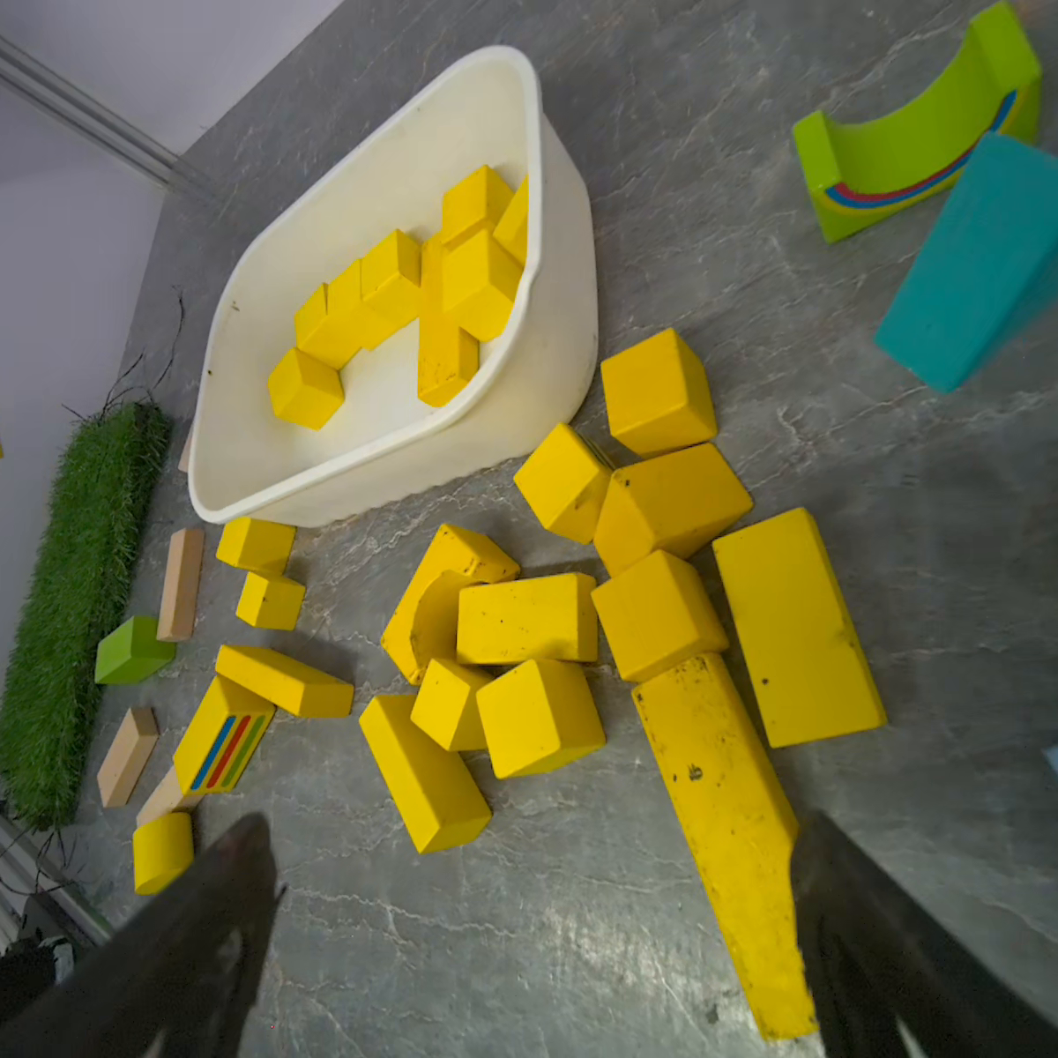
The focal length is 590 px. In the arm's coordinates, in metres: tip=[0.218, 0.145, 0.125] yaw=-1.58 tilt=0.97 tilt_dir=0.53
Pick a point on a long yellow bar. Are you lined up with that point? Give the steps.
Long yellow bar: pixel (721, 808)
Going straight down, the gripper lands at: (739, 799)
Error right in the image ~ -0.006 m
Error up in the image ~ -0.003 m
Image right, in the arm's axes = (cos(yaw), sin(yaw)) = (cos(-1.58), sin(-1.58)) = (-0.009, -1.000)
Image up, in the arm's axes = (-sin(yaw), cos(yaw)) = (1.000, -0.009)
Move = error right * image right + error up * image up = -0.006 * (-0.009, -1.000) + (-0.003) * (1.000, -0.009) = (-0.003, 0.006) m
Goal = tip + move = (0.218, 0.145) + (-0.003, 0.006) = (0.215, 0.151) m
Distance to move = sqrt((-0.003)**2 + 0.006**2) = 0.007 m
Lined up (within 0.02 m)? 0.007 < 0.02, so yes
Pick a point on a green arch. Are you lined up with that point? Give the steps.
Green arch: pixel (913, 157)
Going straight down, the gripper lands at: (739, 799)
Error right in the image ~ 0.073 m
Error up in the image ~ 0.176 m
Image right, in the arm's axes = (cos(yaw), sin(yaw)) = (cos(-1.58), sin(-1.58)) = (-0.009, -1.000)
Image up, in the arm's axes = (-sin(yaw), cos(yaw)) = (1.000, -0.009)
Move = error right * image right + error up * image up = 0.073 * (-0.009, -1.000) + 0.176 * (1.000, -0.009) = (0.175, -0.075) m
Goal = tip + move = (0.218, 0.145) + (0.175, -0.075) = (0.393, 0.070) m
Distance to move = sqrt(0.175**2 + (-0.075)**2) = 0.190 m
Lined up (within 0.02 m)? 0.190 >= 0.02, so no
